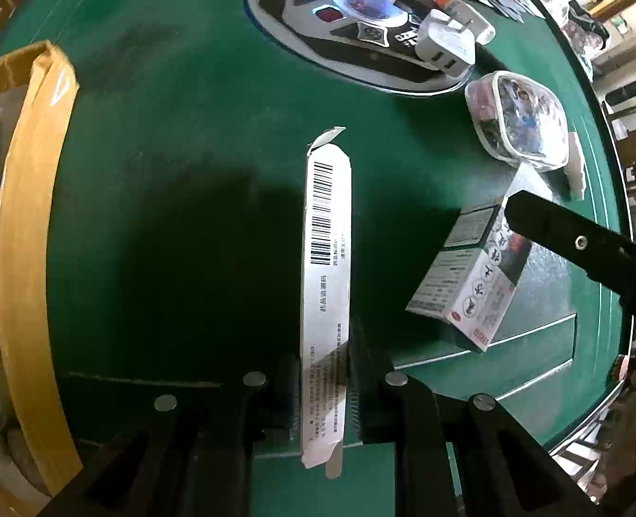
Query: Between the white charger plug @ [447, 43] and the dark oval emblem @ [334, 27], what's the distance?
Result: ~8.3 cm
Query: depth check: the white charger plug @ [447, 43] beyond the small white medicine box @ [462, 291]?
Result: yes
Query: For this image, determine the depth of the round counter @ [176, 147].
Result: 13.8 cm or so.
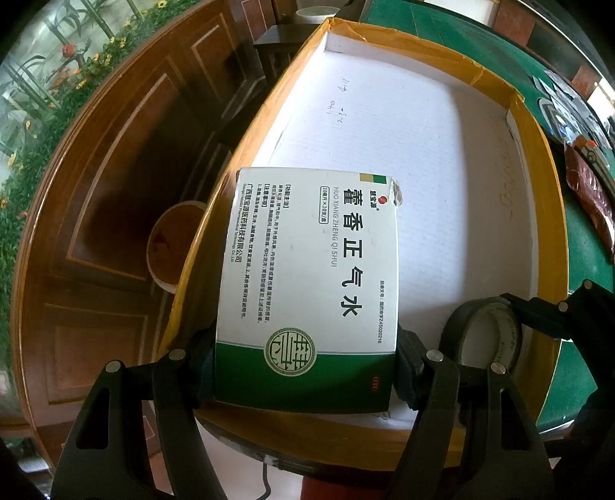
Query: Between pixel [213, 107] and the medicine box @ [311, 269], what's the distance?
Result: ~120.5 cm
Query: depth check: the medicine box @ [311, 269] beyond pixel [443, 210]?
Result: no
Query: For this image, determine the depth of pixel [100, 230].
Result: 53.8 cm or so.
